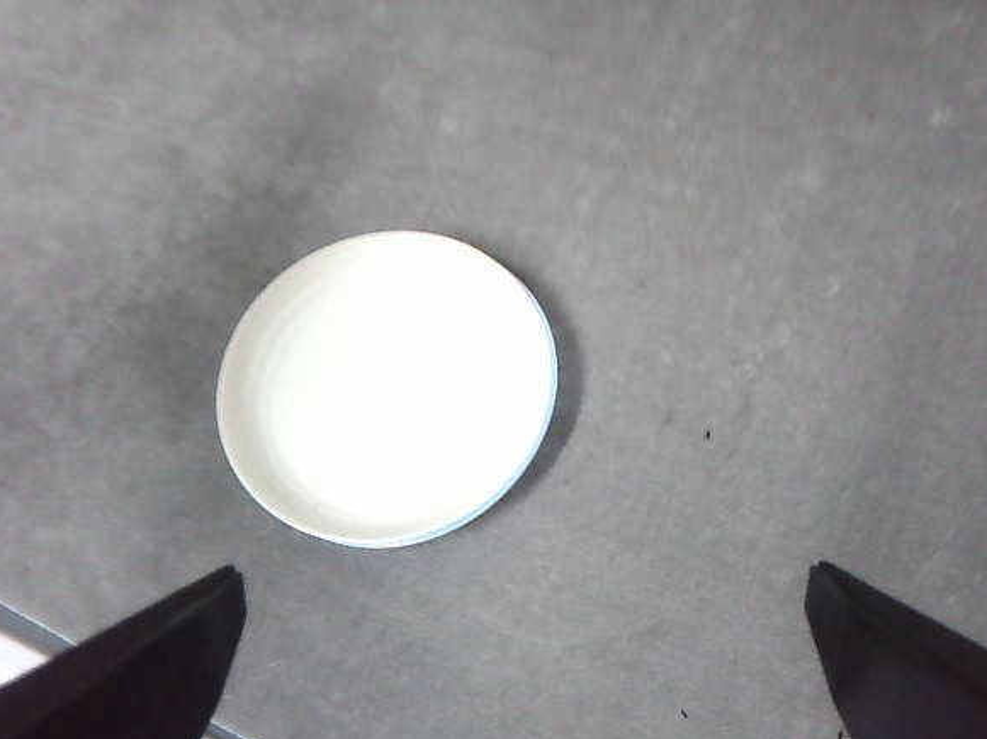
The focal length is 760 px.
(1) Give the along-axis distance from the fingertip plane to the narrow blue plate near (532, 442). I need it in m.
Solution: 0.300
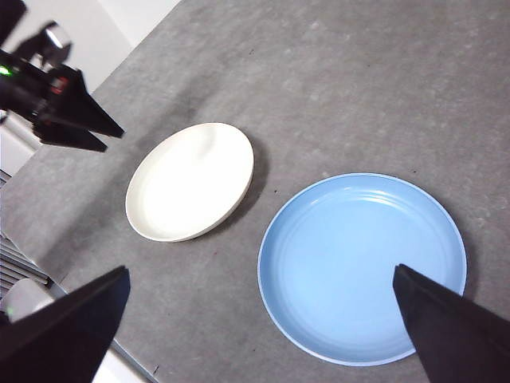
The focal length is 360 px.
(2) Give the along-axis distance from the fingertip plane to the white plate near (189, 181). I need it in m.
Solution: 0.392
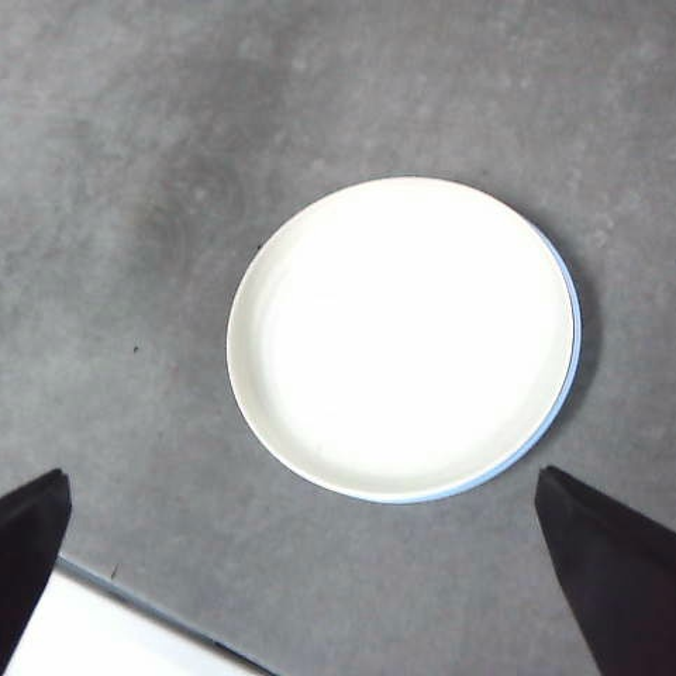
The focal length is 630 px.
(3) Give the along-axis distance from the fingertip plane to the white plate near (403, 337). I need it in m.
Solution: 0.265
